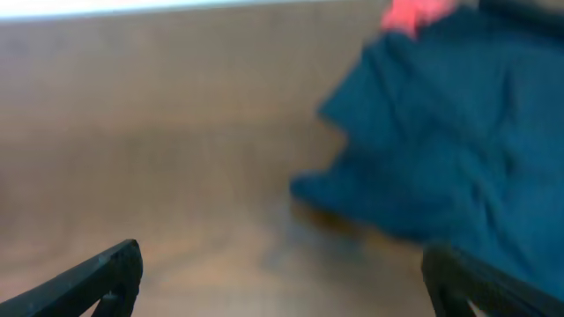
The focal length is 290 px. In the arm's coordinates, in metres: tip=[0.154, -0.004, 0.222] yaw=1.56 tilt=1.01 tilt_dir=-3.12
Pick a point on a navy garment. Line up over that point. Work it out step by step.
Navy garment: pixel (445, 105)
Where the gripper would land: (292, 316)
Gap right in the image: about 0.206 m
Gap up in the image: about 0.240 m
Image right, in the arm's axes = (cos(yaw), sin(yaw)) = (cos(1.56), sin(1.56)) = (0.011, 1.000)
Image up, in the arm's axes = (-sin(yaw), cos(yaw)) = (-1.000, 0.011)
Move = gap right * image right + gap up * image up = 0.206 * (0.011, 1.000) + 0.240 * (-1.000, 0.011) = (-0.238, 0.209) m
Goal = tip + move = (0.154, -0.004) + (-0.238, 0.209) = (-0.084, 0.205) m
Distance to move = sqrt((-0.238)^2 + 0.209^2) = 0.317 m
Lined up already (within 0.02 m)? 0.317 >= 0.02, so no
